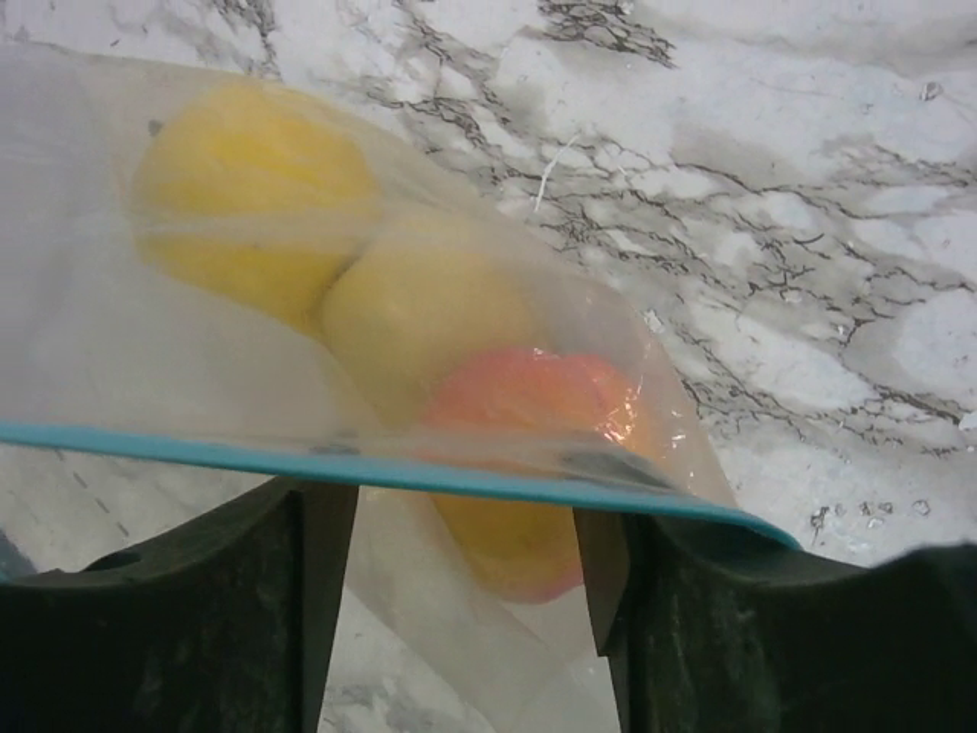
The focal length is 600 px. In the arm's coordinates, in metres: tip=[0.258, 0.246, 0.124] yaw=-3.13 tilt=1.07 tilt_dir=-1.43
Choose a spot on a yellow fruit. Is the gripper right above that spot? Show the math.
Yellow fruit: pixel (425, 301)
Going straight down, the gripper lands at: (527, 456)
Offset right in the image ≈ -0.034 m
Offset up in the image ≈ 0.059 m
Image right, in the arm's axes = (cos(yaw), sin(yaw)) = (cos(-3.13), sin(-3.13)) = (-1.000, -0.012)
Image up, in the arm's axes = (-sin(yaw), cos(yaw)) = (0.012, -1.000)
Move = offset right × image right + offset up × image up = -0.034 × (-1.000, -0.012) + 0.059 × (0.012, -1.000) = (0.035, -0.059) m
Goal = tip + move = (0.258, 0.246) + (0.035, -0.059) = (0.293, 0.187) m
Length of the move = √(0.035² + (-0.059)²) = 0.069 m
Lined up (within 0.02 m)? 0.069 ≥ 0.02, so no
